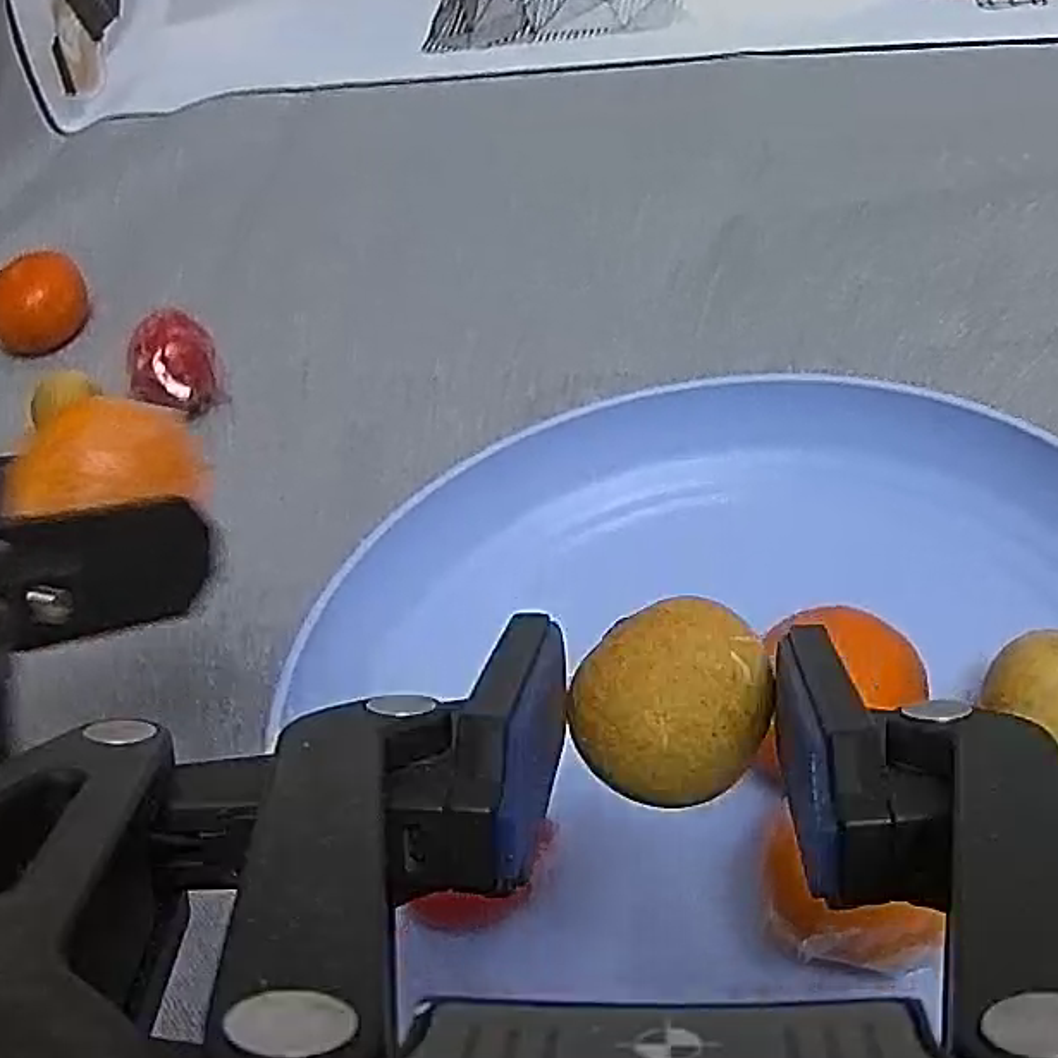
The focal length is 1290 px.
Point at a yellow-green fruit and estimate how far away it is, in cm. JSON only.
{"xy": [670, 699], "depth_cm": 13.2}
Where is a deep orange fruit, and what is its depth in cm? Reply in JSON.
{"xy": [40, 303], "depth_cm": 41.2}
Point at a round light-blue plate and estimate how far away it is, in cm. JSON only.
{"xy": [775, 498], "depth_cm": 32.1}
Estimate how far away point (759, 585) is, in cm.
29.9
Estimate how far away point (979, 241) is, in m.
0.415
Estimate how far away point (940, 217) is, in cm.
42.8
